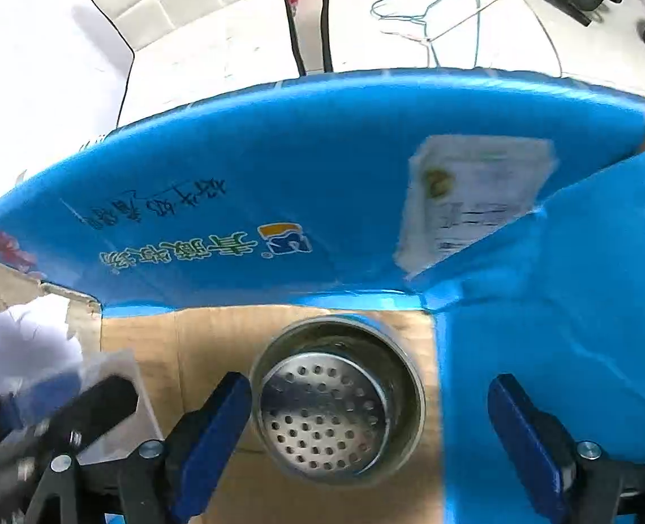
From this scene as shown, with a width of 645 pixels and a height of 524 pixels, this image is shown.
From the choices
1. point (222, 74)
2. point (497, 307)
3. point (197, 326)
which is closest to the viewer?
point (497, 307)

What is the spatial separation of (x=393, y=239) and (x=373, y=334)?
34 mm

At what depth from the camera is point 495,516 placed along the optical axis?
0.377 feet

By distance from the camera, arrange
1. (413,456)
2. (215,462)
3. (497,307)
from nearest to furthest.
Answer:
1. (215,462)
2. (497,307)
3. (413,456)

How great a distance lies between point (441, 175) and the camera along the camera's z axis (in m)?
0.09

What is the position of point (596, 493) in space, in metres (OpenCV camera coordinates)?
(0.056, 0.048, 0.043)

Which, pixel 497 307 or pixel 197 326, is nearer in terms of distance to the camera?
pixel 497 307

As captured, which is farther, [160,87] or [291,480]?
[160,87]

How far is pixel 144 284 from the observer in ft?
0.55

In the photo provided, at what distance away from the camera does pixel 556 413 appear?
0.299ft

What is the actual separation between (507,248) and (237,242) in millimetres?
98

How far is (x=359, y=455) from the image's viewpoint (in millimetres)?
106

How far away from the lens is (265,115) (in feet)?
0.24

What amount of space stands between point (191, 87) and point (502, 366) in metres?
0.74

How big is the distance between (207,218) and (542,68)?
0.64 m

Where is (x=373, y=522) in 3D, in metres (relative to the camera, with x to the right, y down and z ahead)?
(0.024, 0.146, 0.155)

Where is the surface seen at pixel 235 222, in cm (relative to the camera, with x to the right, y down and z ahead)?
(-3.0, -1.3, 11.6)

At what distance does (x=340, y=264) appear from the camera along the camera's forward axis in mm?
141

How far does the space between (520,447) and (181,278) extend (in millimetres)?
153

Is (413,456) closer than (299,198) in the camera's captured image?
No

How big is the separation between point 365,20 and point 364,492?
0.70 meters

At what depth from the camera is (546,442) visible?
0.208 feet

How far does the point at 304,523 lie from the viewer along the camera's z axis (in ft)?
0.54
